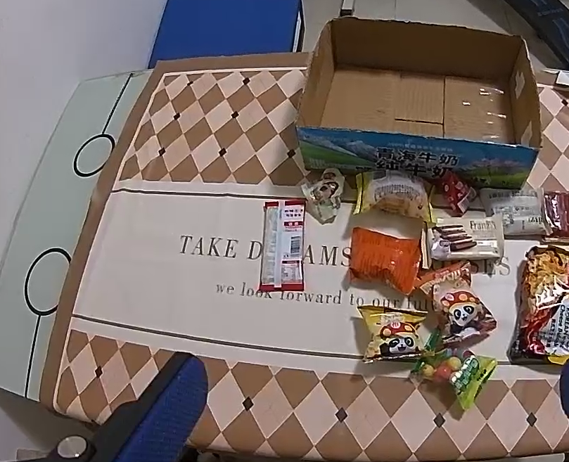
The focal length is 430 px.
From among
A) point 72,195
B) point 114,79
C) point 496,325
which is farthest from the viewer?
point 114,79

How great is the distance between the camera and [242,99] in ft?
2.502

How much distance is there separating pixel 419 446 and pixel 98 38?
1.081 metres

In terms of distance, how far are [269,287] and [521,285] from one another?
1.126ft

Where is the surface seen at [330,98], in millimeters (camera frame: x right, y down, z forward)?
(73, -226, 714)

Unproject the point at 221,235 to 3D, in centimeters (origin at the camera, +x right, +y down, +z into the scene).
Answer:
(-9.3, 0.7, 63.8)

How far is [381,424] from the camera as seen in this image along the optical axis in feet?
1.559

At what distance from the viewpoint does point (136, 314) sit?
0.607 m

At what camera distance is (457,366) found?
0.461 meters

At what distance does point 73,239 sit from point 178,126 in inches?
10.85

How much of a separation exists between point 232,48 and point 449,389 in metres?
1.063

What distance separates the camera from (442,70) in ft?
2.267

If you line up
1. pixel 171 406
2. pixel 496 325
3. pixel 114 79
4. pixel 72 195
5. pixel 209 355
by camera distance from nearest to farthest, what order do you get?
pixel 171 406 → pixel 496 325 → pixel 209 355 → pixel 72 195 → pixel 114 79

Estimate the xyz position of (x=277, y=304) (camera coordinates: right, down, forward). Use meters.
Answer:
(-0.011, 0.097, 0.573)

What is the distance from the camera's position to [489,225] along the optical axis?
53.8cm

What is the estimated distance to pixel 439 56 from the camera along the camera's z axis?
666 millimetres

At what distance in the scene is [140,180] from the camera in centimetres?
72.0

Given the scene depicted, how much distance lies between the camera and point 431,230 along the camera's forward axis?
0.549 m

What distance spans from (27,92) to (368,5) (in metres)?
1.780

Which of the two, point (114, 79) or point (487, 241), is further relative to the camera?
point (114, 79)

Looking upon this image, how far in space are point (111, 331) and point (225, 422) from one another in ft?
0.729

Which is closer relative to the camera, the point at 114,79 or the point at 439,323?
the point at 439,323

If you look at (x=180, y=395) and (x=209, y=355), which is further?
(x=209, y=355)
